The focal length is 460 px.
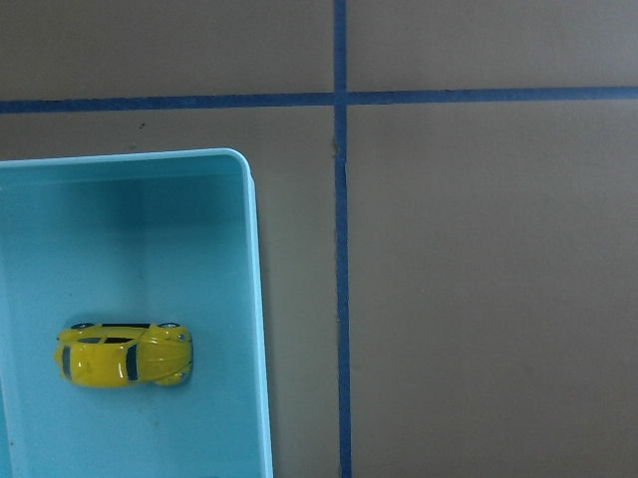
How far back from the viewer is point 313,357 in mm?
398

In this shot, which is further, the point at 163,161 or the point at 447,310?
the point at 447,310

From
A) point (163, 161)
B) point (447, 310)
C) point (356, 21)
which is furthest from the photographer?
point (447, 310)

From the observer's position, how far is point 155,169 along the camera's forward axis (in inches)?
14.33

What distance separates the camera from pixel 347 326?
396 mm

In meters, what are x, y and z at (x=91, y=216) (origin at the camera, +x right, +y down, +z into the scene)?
(-0.189, -0.017, 0.380)

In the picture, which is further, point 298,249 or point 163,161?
point 298,249

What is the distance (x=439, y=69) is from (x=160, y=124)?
0.231m

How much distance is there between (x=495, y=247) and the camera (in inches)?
15.42

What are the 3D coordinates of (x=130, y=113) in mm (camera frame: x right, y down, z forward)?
(-154, -101, 374)

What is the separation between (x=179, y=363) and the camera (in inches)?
14.72

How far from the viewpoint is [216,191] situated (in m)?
0.380

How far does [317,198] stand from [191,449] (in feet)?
0.800

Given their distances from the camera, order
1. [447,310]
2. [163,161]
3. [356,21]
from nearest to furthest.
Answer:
[163,161] → [356,21] → [447,310]

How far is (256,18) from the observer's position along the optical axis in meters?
0.369

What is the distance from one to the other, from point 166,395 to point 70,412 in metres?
0.085

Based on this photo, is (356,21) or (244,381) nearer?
(356,21)

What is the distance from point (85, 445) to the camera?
1.308 feet

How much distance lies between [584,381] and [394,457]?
0.593 ft

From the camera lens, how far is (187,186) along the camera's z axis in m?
0.379

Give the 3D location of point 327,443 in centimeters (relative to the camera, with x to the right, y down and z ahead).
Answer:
(0.6, 18.2, 40.6)

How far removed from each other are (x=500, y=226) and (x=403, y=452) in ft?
0.709

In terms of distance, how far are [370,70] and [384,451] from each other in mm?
328
